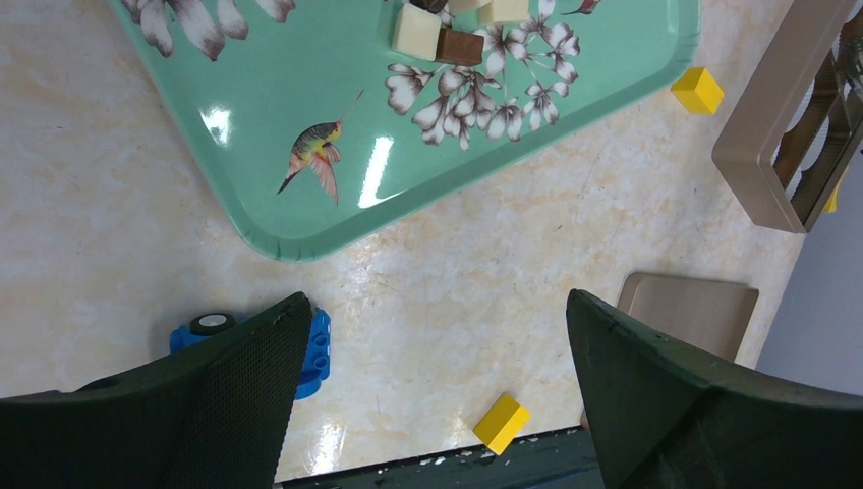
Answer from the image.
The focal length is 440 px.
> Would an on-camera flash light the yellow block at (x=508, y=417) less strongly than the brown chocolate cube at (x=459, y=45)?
yes
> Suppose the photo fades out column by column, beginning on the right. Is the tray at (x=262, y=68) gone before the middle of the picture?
no
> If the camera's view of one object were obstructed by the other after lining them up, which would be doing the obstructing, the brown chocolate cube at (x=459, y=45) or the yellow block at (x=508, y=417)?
the brown chocolate cube
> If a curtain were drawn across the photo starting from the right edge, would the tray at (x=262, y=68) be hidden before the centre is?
no
